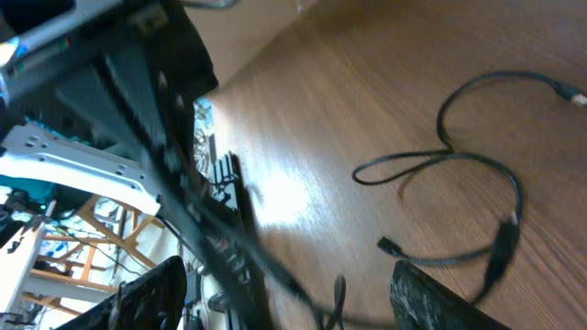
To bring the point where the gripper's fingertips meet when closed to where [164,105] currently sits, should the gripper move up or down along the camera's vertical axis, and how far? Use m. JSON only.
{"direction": "up", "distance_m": 0.065}

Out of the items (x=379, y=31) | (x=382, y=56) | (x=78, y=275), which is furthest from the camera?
(x=78, y=275)

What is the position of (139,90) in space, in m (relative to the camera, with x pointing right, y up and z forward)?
(-0.073, 0.036, 0.142)

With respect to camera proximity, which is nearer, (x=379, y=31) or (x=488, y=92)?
(x=488, y=92)

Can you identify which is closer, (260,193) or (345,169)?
(345,169)

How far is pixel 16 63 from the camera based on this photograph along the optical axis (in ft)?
0.478

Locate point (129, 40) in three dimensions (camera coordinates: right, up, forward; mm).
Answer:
(-80, 62, 147)

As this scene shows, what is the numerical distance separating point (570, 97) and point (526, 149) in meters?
0.077

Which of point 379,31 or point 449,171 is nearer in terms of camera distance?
point 449,171

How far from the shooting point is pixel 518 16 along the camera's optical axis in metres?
0.436

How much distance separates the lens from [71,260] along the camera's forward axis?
7.493ft

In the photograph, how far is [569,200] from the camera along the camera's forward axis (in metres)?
0.295

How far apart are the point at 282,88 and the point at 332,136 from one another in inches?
9.80

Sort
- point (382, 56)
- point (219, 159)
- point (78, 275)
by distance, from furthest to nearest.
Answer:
point (78, 275) > point (219, 159) > point (382, 56)

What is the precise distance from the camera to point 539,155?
12.97 inches

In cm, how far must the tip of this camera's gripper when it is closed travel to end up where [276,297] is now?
38.4

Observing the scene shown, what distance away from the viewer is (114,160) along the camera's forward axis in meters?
0.429

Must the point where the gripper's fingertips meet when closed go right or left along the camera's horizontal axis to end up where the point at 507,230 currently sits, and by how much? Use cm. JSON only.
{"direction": "right", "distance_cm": 22.9}

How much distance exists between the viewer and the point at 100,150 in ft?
1.397

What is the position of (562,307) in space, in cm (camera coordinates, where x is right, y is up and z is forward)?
(23.9, -12.6, 26.1)

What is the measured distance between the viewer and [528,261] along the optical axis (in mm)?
289

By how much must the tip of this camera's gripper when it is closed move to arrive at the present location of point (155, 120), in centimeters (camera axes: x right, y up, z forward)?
(-6.5, 5.6, 4.7)

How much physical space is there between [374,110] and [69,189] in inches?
65.26

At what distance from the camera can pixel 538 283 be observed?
27.7 centimetres

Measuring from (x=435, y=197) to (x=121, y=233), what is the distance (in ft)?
9.035

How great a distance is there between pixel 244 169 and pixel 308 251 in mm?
272

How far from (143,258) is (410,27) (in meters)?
2.141
